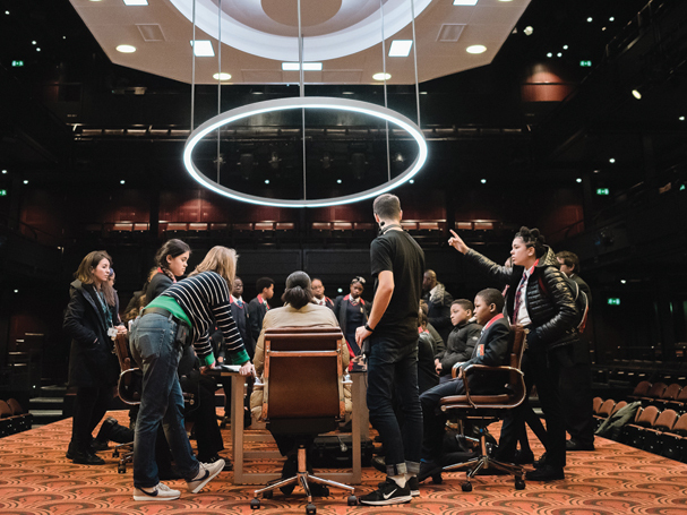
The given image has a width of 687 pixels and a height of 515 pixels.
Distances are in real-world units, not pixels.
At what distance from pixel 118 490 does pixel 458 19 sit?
496 centimetres

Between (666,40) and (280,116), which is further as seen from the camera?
(280,116)

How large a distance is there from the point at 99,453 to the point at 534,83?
15.3 metres

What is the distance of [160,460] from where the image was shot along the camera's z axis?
3.12 metres

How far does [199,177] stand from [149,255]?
9699 millimetres

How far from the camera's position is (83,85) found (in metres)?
15.1

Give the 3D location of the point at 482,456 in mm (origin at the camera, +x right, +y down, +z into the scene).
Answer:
(803, 1152, 3035)

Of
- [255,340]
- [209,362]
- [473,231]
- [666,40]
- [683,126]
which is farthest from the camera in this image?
[473,231]

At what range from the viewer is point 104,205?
53.6ft

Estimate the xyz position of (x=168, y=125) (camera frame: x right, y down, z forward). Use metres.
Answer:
(-4.89, -3.69, 14.29)

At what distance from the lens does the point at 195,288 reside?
2745mm

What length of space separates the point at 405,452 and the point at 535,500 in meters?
0.68

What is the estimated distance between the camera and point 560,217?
16.8m

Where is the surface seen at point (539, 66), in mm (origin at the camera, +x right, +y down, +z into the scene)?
(5865, -5741, 15817)

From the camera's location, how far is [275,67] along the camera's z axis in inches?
226

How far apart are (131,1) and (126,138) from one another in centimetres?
920

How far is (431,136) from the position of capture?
13355 mm

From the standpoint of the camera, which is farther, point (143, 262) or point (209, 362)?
point (143, 262)

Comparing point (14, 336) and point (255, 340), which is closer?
point (255, 340)

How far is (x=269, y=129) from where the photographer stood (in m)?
13.6

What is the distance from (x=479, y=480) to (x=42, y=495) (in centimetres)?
246

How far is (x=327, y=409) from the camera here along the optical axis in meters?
2.53

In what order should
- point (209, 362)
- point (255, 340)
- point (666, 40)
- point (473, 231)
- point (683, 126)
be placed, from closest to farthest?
point (209, 362) → point (255, 340) → point (666, 40) → point (683, 126) → point (473, 231)
